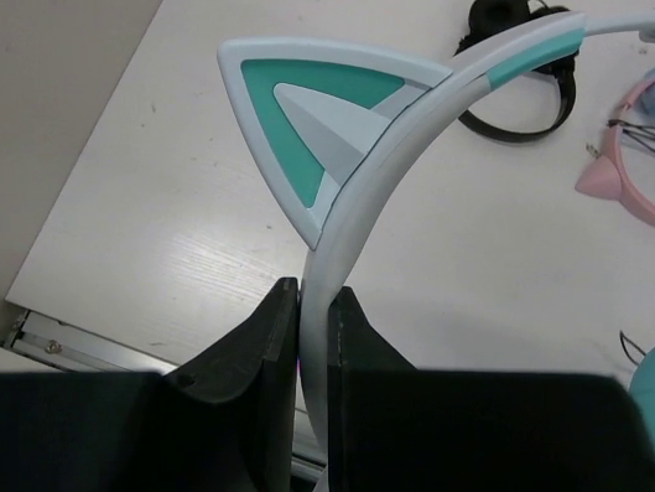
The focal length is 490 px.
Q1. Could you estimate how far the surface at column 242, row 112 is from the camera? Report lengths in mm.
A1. Approx. 126 mm

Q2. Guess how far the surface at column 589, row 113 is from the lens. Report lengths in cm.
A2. Approx. 57.9 cm

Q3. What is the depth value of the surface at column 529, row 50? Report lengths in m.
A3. Approx. 0.117 m

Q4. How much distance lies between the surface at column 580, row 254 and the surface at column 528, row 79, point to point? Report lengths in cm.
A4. Approx. 21.9 cm

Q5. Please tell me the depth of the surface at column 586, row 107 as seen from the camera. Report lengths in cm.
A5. Approx. 58.0 cm

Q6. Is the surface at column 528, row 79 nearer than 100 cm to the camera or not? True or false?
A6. True

